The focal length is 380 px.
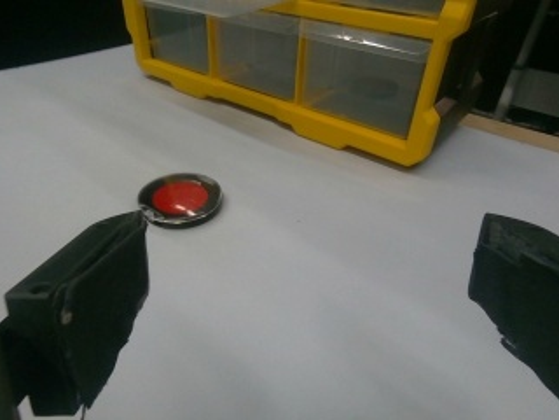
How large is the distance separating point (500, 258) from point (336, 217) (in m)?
0.202

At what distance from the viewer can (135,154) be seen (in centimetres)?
34.3

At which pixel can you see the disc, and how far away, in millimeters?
(180, 198), 278 millimeters

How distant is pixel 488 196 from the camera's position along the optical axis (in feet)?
1.022

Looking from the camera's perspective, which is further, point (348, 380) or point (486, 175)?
point (486, 175)

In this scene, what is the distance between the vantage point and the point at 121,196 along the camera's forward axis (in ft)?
0.947

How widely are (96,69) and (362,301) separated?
50.8cm

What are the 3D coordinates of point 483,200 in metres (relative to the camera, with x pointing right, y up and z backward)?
(0.163, 0.008, -0.306)

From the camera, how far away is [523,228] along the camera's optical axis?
79 millimetres

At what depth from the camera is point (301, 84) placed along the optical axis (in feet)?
1.213

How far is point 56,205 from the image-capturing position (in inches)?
10.85

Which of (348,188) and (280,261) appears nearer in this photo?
(280,261)

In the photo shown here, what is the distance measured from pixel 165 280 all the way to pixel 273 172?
5.61 inches

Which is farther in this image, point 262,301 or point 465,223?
point 465,223

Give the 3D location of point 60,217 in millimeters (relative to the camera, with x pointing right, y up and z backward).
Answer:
(-156, -6, -265)

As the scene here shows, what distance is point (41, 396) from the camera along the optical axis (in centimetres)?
6.0

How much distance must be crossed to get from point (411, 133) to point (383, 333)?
0.179 meters

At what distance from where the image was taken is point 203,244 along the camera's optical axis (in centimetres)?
25.1
